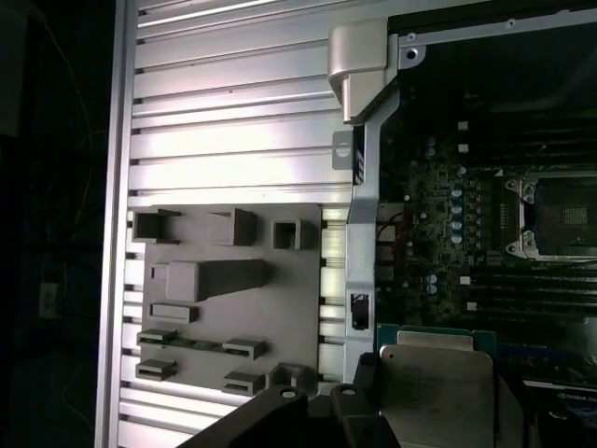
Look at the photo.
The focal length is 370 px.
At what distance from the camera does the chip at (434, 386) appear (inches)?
5.9 inches

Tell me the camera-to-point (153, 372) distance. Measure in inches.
15.7 inches

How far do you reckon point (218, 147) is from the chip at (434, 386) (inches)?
13.5 inches

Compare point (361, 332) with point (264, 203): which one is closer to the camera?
Point (361, 332)

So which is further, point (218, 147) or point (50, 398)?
Point (50, 398)

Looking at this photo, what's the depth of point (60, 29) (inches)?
61.6 inches

